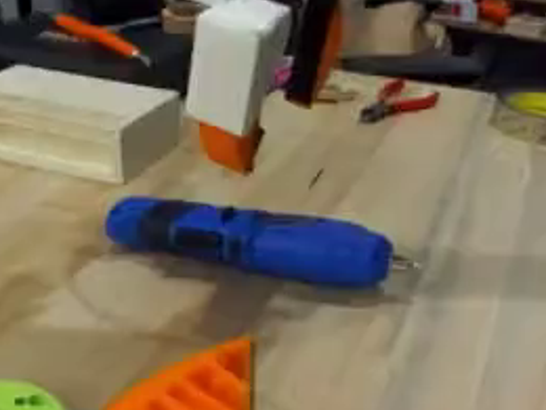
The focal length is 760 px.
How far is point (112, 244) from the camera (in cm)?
57.9
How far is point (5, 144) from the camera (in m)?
0.70
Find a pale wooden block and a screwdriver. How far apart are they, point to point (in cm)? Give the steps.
Pale wooden block: at (61, 123), depth ≈ 67.5 cm
Screwdriver: at (307, 249), depth ≈ 51.3 cm
Difference across the image ≈ 23.8 cm
Depth difference = 67.5 − 51.3 = 16.2 cm
Straight-line distance = √(difference across the image² + depth difference²) = √(23.8² + 16.2²) = 28.8 cm
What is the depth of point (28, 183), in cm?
66.4
